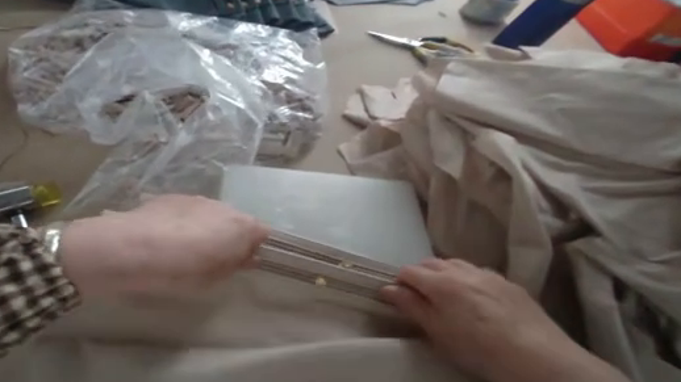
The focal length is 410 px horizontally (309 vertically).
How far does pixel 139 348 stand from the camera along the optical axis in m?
0.27

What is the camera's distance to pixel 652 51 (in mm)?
914

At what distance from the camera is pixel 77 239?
0.18 metres

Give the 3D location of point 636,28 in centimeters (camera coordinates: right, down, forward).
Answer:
(50.5, -39.0, 85.9)

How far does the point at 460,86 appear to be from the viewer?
1.538 ft

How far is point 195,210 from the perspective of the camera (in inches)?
10.04

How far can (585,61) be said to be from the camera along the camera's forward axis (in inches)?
19.29

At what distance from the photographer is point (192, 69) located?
275mm

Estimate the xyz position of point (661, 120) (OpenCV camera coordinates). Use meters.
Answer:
(0.272, -0.086, 0.442)

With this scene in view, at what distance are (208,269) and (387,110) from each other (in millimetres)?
400

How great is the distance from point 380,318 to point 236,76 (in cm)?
26.6

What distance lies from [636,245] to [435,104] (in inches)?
9.25

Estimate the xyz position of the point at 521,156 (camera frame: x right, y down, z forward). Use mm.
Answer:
(154, -44, 419)

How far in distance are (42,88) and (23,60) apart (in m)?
0.06

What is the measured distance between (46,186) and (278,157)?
0.24 meters

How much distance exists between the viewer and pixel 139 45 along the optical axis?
0.28 m

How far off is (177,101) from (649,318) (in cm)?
49.4

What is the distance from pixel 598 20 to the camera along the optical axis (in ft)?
2.94
